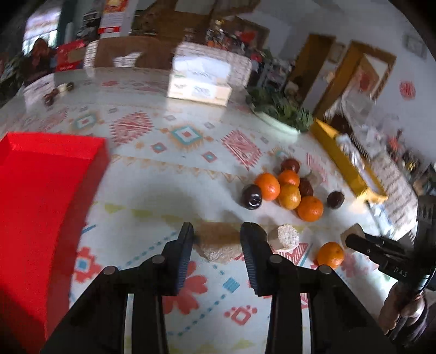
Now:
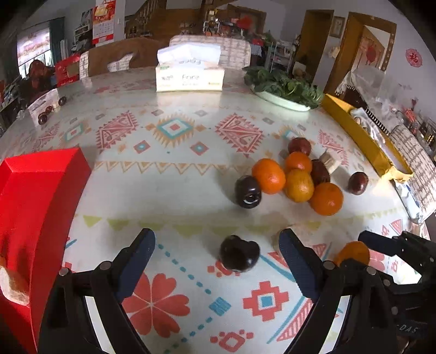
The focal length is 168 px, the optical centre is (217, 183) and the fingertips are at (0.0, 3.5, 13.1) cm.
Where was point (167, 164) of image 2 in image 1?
[183, 166]
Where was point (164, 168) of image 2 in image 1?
[180, 170]
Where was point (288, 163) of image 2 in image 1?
[281, 178]
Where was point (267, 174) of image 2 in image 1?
[267, 185]
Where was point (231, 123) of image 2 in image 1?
[234, 138]
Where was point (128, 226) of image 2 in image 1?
[151, 218]
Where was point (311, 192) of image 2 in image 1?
[298, 202]
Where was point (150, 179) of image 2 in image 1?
[168, 177]
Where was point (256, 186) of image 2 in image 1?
[259, 193]
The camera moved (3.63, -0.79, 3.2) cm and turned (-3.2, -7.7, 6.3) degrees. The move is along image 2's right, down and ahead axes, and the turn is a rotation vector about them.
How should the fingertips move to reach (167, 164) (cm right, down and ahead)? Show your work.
In image 1: (183, 166)
Lens distortion: small
Corrected for the turn = (183, 166) rotated by (3.2, 7.7, -6.3) degrees = (204, 159)
Shift in x = 204 - 167 = 37 px
Pixels from centre = 204 - 217 = -13 px
Depth = (focal length * move right - pixels from centre * move ahead) / shift = (168 * 3.63 - (-13) * 3.2) / 37 = (609.84 - (-41.6)) / 37 = 651.44 / 37 = 17.6 cm
Right of the camera ≈ -5.4 cm
Down from the camera ≈ -2.1 cm
Offset = (right, down, depth) - fingertips = (-5.4, -2.1, 17.6) - (0.0, 3.5, 13.1) = (-5.4, -5.6, 4.5) cm
Between the fingers? no
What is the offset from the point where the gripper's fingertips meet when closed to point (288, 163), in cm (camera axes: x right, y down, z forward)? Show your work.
In image 1: (281, 178)
Lens distortion: small
Corrected for the turn = (281, 178) rotated by (3.2, 7.7, -6.3) degrees = (307, 159)
Shift in x = 307 - 288 = 19 px
Pixels from centre = 307 - 217 = 90 px
Depth = (focal length * move right - pixels from centre * move ahead) / shift = (168 * 3.63 - 90 * 3.2) / 19 = (609.84 - 288) / 19 = 321.84 / 19 = 16.9 cm
Right of the camera ≈ 7.7 cm
Down from the camera ≈ -2.2 cm
Offset = (right, down, depth) - fingertips = (7.7, -2.2, 16.9) - (0.0, 3.5, 13.1) = (7.7, -5.7, 3.8) cm
Between the fingers? no
